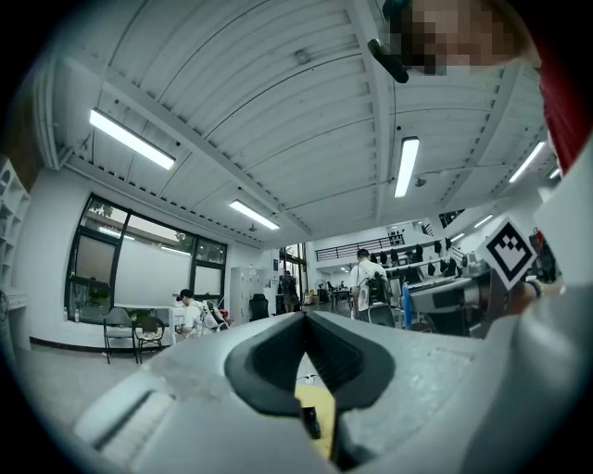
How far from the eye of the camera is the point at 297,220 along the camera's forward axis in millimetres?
3316

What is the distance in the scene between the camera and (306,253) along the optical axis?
5.397 m

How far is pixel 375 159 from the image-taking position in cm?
171.3

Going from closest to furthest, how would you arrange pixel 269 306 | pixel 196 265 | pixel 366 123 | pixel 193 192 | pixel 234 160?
pixel 366 123, pixel 234 160, pixel 193 192, pixel 196 265, pixel 269 306

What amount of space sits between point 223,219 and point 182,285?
5.915ft

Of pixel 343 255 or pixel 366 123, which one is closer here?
pixel 366 123

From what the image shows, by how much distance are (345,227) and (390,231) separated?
2.612 metres

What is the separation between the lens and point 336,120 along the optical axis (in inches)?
47.98

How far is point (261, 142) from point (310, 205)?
163.0 centimetres

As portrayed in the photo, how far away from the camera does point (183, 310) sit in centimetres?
190.9

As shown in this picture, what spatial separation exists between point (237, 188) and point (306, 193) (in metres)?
1.193

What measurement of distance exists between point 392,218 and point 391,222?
101 mm

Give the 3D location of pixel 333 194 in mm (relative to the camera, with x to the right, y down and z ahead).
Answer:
(646, -818, 2488)

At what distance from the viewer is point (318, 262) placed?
5.200 meters

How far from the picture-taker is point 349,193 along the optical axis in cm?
248.7

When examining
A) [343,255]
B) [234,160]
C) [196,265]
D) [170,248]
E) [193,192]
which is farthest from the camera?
[343,255]

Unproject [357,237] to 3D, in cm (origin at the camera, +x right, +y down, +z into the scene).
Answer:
(209.4, -4.5, 475.0)

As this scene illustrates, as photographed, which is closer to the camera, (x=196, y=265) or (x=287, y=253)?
(x=196, y=265)

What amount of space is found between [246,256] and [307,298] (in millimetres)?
2589

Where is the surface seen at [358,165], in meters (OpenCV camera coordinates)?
(0.884, -1.091, 1.834)

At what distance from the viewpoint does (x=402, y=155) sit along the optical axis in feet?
4.098

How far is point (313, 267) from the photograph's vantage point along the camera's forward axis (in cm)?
505.9

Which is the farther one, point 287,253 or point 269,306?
point 287,253
